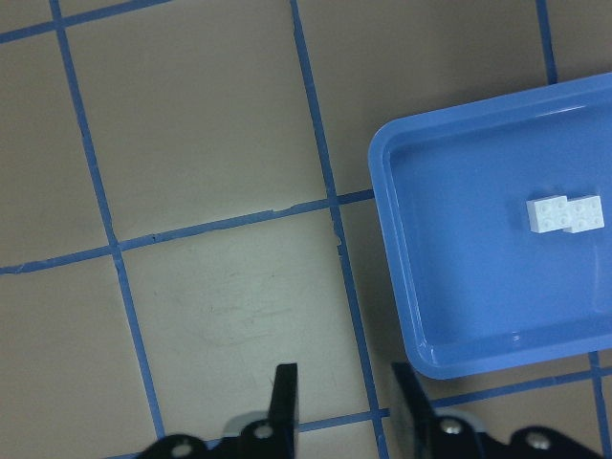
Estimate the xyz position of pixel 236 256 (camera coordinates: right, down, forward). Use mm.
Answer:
(-77, 27, 475)

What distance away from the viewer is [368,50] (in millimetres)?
449

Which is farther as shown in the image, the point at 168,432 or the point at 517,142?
the point at 168,432

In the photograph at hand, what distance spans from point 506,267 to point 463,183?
0.100m

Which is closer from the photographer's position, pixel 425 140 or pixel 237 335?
pixel 425 140

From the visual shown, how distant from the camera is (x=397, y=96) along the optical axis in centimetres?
45.3

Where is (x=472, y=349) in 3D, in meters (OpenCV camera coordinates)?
(0.172, 0.123, 0.463)

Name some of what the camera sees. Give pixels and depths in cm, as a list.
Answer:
- tray (459, 249): 46.5 cm

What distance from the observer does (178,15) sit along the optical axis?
45.2cm

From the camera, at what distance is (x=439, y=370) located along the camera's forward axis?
0.447m

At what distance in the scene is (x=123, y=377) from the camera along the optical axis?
493 millimetres

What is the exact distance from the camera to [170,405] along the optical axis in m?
0.494

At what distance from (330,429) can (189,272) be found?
0.233 metres

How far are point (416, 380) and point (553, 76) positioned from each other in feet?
1.383

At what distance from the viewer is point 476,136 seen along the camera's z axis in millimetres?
453

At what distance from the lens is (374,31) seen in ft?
1.467

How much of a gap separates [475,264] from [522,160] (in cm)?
11.7
